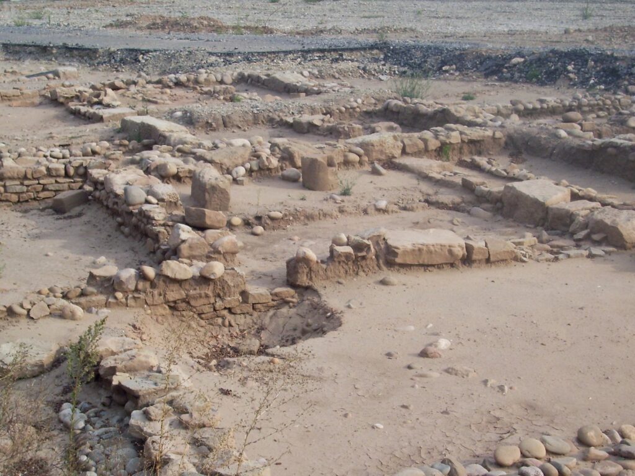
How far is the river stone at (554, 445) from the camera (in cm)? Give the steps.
Edges: (540, 439), (571, 446)
Physical size ≈ 22.2 cm
Size in pixels = √((571 − 540)² + (446 − 439)²) = 32 px
Focal length ≈ 1140 px
Depth = focal length × physical size / size in pixels = 1140 × 22.2 / 32 = 790.9 cm
